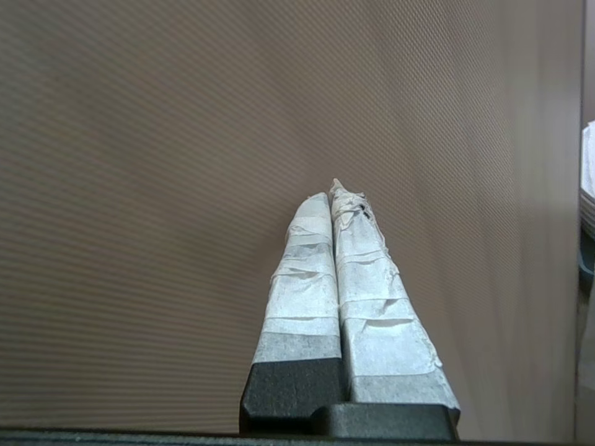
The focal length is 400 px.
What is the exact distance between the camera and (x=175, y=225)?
0.125m

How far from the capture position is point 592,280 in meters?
0.429

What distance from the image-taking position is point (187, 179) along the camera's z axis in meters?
0.125

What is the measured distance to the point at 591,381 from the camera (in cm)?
51.8

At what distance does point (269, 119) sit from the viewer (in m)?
0.139

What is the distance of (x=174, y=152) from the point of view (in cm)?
12.1

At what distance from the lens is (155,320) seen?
0.417 feet

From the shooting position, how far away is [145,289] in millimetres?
123

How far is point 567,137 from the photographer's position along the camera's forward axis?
1.082 feet

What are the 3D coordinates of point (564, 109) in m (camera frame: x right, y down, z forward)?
(0.214, -0.091, 0.316)

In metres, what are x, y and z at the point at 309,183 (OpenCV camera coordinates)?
(0.005, -0.015, 0.156)

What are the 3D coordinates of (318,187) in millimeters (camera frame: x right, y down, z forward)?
(8, -14, 160)
